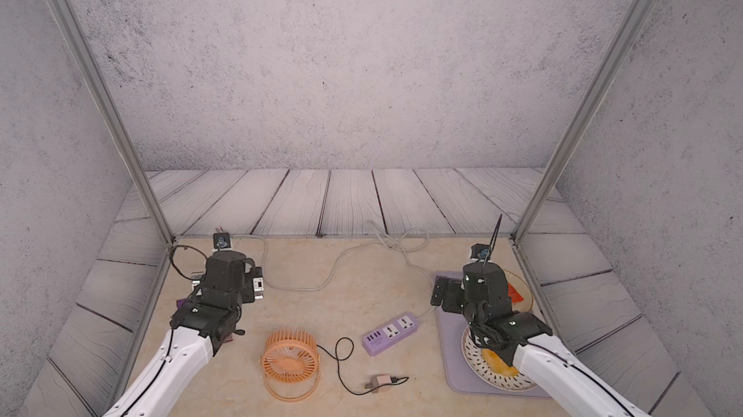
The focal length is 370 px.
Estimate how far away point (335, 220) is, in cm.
122.1
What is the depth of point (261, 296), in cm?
77.2
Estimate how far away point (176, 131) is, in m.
0.986
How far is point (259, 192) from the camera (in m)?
1.133
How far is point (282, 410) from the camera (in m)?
0.871
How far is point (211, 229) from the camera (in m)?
1.248
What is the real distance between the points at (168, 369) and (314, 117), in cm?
72.3
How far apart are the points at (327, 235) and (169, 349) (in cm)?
82.2
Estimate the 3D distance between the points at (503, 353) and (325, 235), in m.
0.780
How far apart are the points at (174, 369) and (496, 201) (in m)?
1.063
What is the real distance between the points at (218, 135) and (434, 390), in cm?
86.4
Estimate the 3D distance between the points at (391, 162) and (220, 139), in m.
0.481
